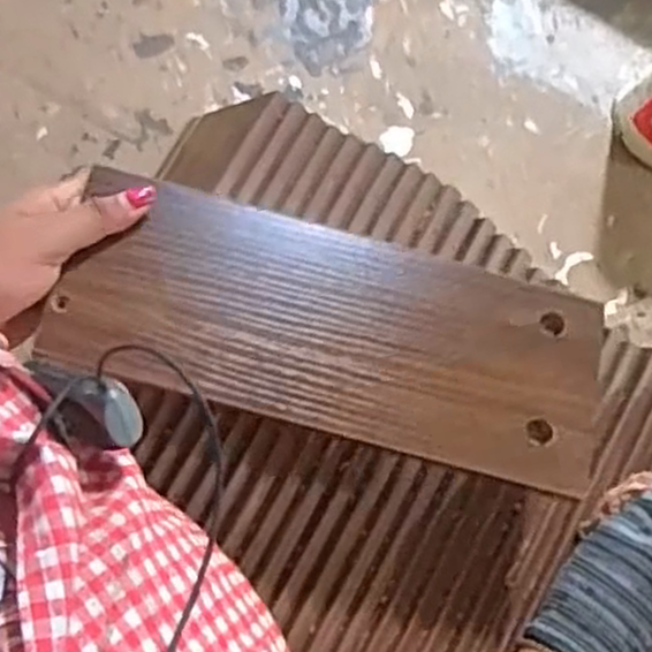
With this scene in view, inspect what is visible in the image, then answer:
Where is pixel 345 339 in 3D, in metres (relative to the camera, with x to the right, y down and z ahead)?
(0.009, 0.007, 0.495)

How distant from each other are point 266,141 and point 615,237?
11.95 inches

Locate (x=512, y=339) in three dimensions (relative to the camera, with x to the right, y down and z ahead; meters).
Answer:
(0.101, 0.008, 0.523)

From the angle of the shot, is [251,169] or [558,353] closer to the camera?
[558,353]

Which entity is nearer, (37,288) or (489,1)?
(37,288)

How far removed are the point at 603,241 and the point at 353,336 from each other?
12.90 inches

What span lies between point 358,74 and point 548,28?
0.174 metres

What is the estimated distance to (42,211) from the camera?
1.535 feet

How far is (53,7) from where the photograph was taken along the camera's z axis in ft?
2.369

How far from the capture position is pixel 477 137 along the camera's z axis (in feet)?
2.449

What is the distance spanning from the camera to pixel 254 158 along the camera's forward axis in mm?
604

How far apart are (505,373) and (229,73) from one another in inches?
14.27

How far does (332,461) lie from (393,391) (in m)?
0.078

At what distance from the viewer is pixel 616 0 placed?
2.624ft

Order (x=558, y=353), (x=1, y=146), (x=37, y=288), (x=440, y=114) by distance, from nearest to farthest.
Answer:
1. (x=37, y=288)
2. (x=558, y=353)
3. (x=1, y=146)
4. (x=440, y=114)

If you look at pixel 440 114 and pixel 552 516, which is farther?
pixel 440 114

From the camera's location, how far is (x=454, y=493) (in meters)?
0.559

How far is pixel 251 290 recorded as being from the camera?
0.485m

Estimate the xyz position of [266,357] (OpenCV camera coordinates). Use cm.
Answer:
(-3.2, 1.7, 47.9)

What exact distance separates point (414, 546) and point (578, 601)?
0.094 m

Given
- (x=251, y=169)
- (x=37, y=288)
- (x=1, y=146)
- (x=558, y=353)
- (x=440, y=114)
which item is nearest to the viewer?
(x=37, y=288)

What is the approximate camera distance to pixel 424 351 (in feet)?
1.664

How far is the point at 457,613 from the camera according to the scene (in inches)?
21.39
